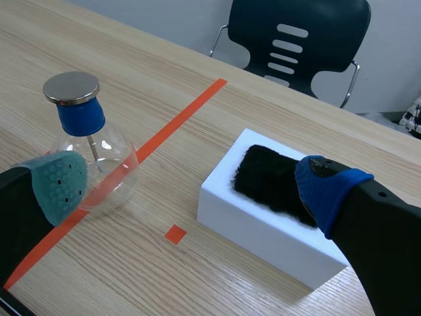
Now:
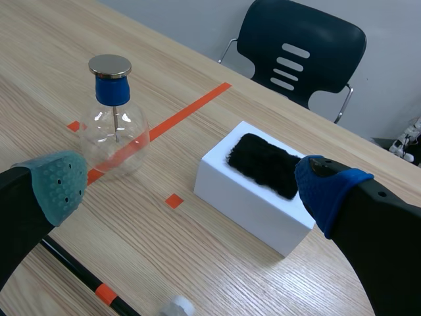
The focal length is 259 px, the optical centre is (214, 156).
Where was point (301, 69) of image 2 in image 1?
[300, 50]
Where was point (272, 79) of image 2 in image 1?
[269, 64]
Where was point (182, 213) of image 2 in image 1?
[186, 249]
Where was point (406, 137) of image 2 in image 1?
[417, 108]
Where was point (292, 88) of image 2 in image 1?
[292, 72]
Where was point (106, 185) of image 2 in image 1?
[93, 225]
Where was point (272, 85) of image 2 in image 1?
[270, 72]
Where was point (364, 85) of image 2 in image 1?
[368, 58]
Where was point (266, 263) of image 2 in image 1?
[292, 300]
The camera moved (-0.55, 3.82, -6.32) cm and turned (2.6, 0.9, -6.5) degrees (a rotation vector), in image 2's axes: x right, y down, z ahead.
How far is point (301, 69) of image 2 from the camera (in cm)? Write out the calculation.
Match in image 1: (300, 50)
Lens distortion: small
With the camera's turn undone = (300, 50) rotated by (-2.6, -0.9, 6.5) degrees = (305, 74)
Parallax in y = 74 − 69 = 5 px, too small to triangulate
Estimated depth ≈ 103.5 cm
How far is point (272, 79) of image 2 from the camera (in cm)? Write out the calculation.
Match in image 1: (269, 64)
Lens distortion: small
With the camera's turn undone = (269, 64) rotated by (-2.6, -0.9, 6.5) degrees = (273, 84)
Parallax in y = 84 − 79 = 5 px, too small to triangulate
Estimated depth ≈ 113.4 cm
